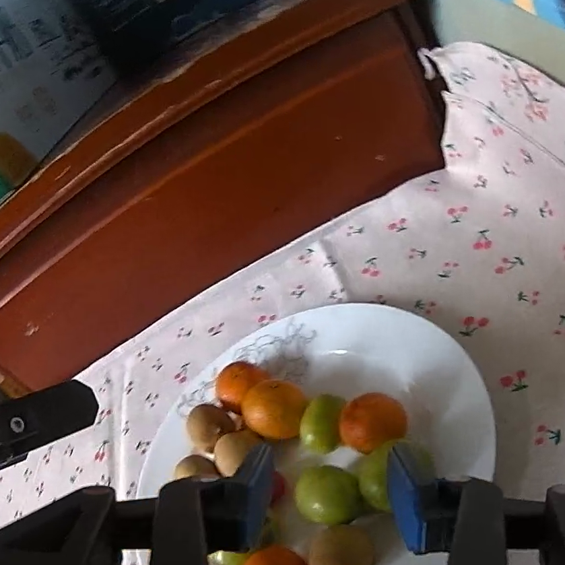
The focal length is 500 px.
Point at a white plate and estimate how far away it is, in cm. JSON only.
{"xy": [345, 351], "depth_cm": 28.5}
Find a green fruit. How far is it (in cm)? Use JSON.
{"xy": [318, 431], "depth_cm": 24.0}
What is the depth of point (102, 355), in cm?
40.9
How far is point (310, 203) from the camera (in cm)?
36.7
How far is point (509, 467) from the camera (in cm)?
20.7
